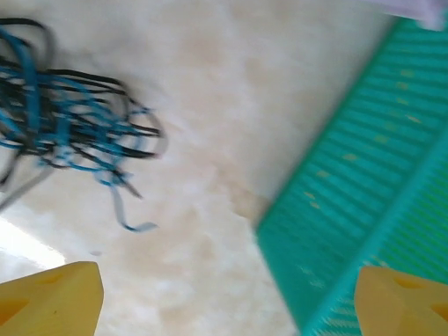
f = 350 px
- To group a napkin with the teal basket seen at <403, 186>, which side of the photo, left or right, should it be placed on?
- Right.
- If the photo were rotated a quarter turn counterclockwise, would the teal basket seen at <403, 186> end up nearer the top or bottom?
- Top.
